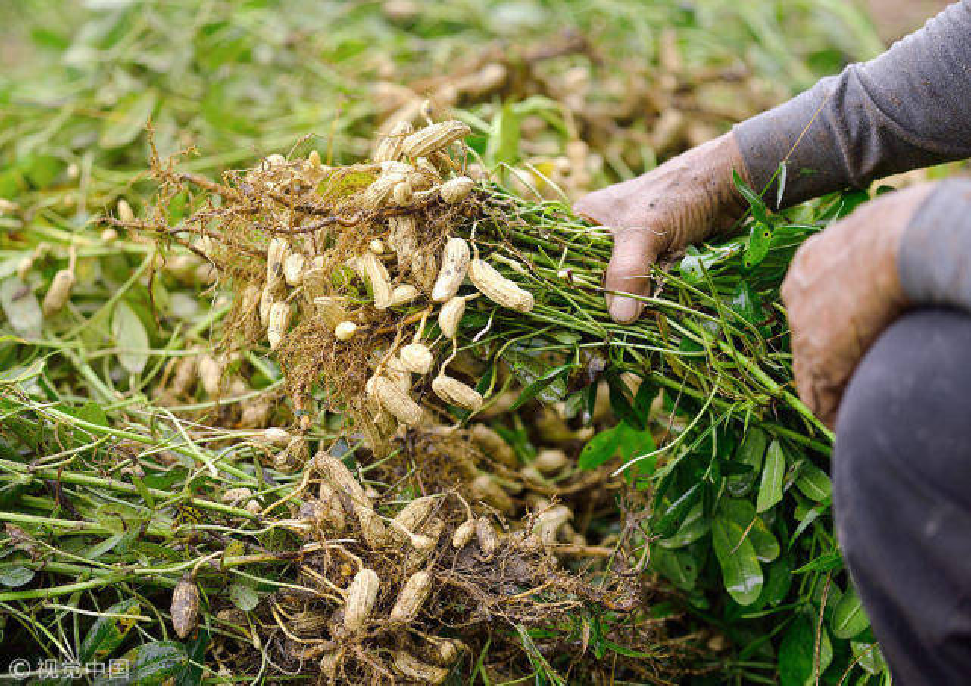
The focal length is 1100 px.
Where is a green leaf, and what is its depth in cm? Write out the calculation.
Location: (736, 561)
Edges: (720, 515), (752, 601)
Size in pixels = √((752 − 720)² + (601 − 515)²) = 92 px
Physical size ≈ 5.2 cm
Distance = focal length × physical size / size in pixels = 1100 × 5.2 / 92 = 62.2 cm
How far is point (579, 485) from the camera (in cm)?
70.4
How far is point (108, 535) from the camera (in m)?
0.58
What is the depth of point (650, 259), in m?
0.61
